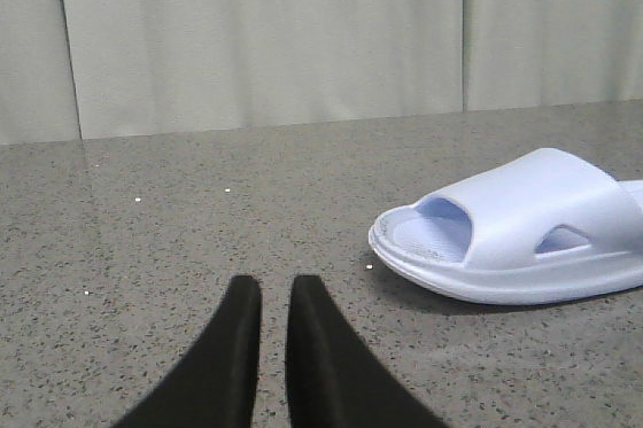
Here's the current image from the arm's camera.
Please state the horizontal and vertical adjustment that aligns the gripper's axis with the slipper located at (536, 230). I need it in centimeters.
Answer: It's 13.5 cm to the right and 6.5 cm down.
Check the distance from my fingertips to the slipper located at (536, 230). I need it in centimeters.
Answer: Something like 21.8 cm.
